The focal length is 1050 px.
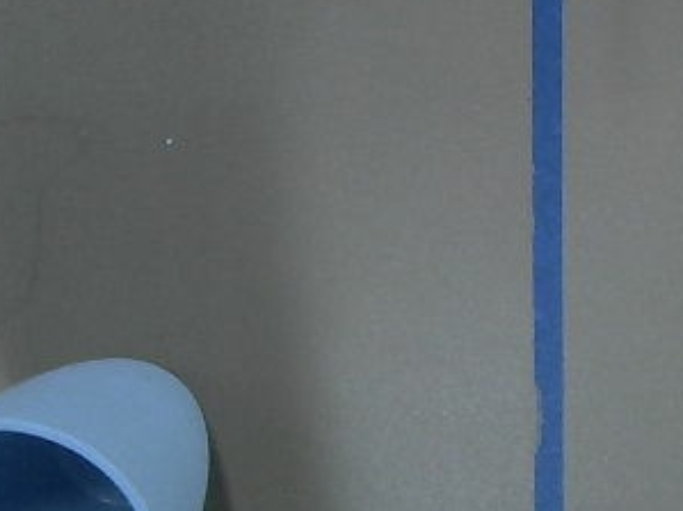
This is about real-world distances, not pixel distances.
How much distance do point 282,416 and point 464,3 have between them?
0.501 feet

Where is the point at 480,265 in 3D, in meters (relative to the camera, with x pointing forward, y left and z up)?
(0.352, -0.047, -0.003)

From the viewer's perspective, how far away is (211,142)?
0.354m

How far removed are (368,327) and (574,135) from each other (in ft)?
0.310

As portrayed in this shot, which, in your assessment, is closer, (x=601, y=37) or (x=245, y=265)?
(x=601, y=37)

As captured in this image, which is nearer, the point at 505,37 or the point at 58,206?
the point at 505,37

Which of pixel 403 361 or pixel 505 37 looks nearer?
pixel 505 37

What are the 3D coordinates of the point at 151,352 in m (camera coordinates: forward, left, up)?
(0.368, 0.064, -0.032)

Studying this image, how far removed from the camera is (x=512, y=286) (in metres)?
0.352

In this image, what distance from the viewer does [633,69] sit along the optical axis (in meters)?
0.336

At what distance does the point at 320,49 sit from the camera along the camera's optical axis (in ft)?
1.132

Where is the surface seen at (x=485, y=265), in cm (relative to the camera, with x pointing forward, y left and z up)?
(35.2, -4.8, -0.3)

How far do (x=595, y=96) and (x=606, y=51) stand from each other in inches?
0.61

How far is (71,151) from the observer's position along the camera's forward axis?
0.359 metres

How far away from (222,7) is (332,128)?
0.053 meters

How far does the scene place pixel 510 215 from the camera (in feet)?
1.143

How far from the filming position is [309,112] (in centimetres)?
34.9

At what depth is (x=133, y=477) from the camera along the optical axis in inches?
11.02

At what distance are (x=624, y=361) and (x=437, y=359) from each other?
0.064 meters

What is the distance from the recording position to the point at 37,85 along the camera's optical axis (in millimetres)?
356
